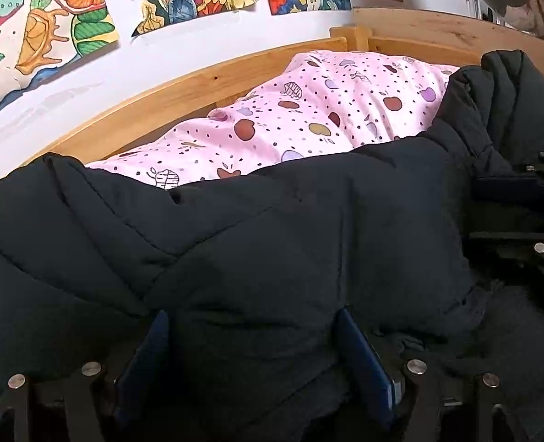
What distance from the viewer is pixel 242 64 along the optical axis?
1.227 ft

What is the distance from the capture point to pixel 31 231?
82 mm

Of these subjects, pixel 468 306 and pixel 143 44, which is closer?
pixel 468 306

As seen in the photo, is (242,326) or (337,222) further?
(337,222)

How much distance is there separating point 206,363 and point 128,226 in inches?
2.23

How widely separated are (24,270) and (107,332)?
0.043m

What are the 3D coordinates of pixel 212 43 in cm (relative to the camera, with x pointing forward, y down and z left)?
(39.1, -29.5, 9.2)

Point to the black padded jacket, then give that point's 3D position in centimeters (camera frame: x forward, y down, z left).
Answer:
[212,250], at (9.5, 1.0, 2.0)

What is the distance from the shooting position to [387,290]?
96 millimetres

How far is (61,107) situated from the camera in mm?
290

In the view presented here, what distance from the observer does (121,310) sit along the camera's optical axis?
8.8 centimetres

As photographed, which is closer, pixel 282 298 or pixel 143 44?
pixel 282 298

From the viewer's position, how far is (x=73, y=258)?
8.6 centimetres

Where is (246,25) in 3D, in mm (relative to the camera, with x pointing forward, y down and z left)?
(410, -346, 38)

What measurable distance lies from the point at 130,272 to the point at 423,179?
0.140m

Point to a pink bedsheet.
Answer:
(327,117)

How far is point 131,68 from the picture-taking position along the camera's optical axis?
0.334 meters

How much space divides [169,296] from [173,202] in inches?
1.45

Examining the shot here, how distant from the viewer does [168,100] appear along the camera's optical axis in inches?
13.16
